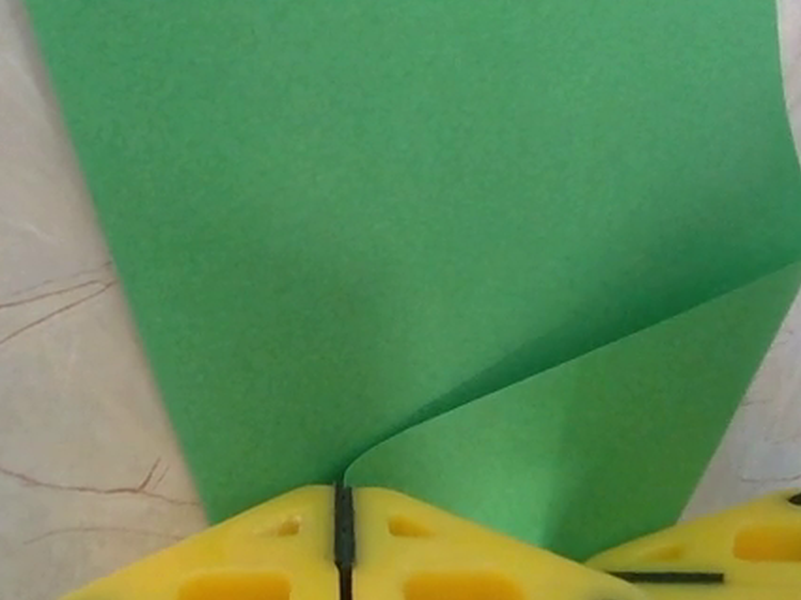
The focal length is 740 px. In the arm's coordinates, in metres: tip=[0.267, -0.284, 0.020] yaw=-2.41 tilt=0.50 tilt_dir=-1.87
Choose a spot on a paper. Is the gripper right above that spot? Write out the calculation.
Paper: at (390, 78)
Going straight down, the gripper lands at: (337, 518)
Offset right in the image ≈ 0.006 m
Offset up in the image ≈ 0.056 m
Image right, in the arm's axes = (cos(yaw), sin(yaw)) = (cos(-2.41), sin(-2.41)) = (-0.744, -0.668)
Image up, in the arm's axes = (-sin(yaw), cos(yaw)) = (0.668, -0.744)
Move = offset right · image right + offset up · image up = 0.006 · (-0.744, -0.668) + 0.056 · (0.668, -0.744) = (0.033, -0.046) m
Goal = tip + move = (0.267, -0.284) + (0.033, -0.046) = (0.300, -0.330) m
Distance to move = √(0.033² + (-0.046)²) = 0.057 m
Lined up (within 0.02 m)? 0.057 ≥ 0.02, so no
